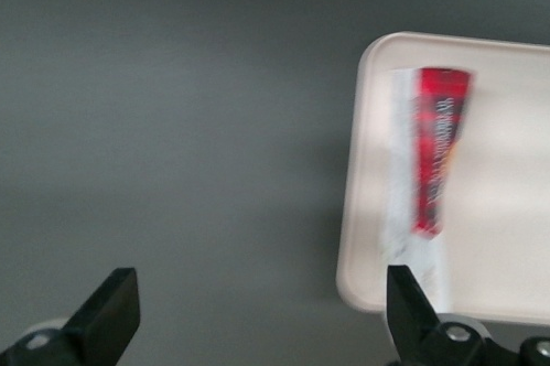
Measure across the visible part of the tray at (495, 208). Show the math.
True size ≈ 27.3 cm
Edges: (487, 318), (508, 43)
Apparent size = √((508 - 487)² + (318 - 43)²) = 276 px
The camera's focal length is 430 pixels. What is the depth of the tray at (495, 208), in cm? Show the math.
Distance = focal length · true size / apparent size = 430 · 27.3 / 276 = 42.5 cm
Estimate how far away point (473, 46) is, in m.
0.40
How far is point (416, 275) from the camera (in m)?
0.34
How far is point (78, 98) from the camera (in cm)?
40.9
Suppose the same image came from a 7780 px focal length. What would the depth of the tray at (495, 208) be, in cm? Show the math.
Distance = focal length · true size / apparent size = 7780 · 27.3 / 276 = 769.5 cm
